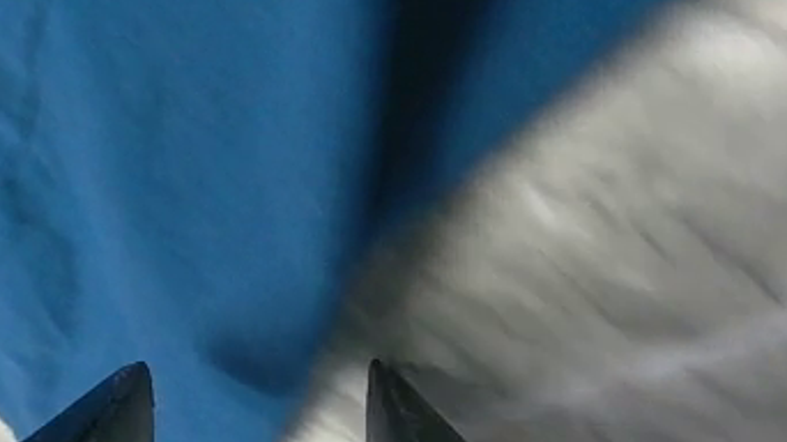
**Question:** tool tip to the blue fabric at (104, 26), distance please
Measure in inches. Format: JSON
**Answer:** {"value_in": 2.5}

